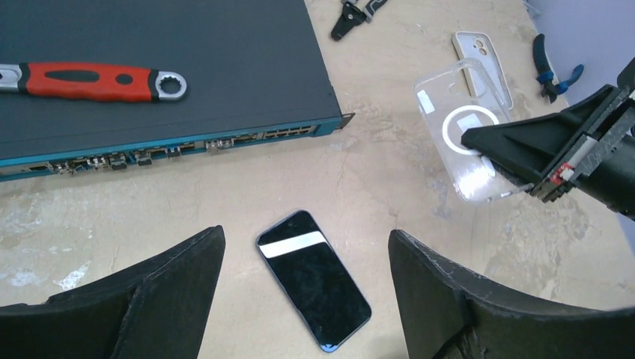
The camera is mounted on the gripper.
the phone at (314, 280)_width = 6.9 cm
Euclidean the wrench at (90, 81)–the phone at (314, 280) = 29.3 cm
distance camera to the wrench at (90, 81) = 29.2 cm
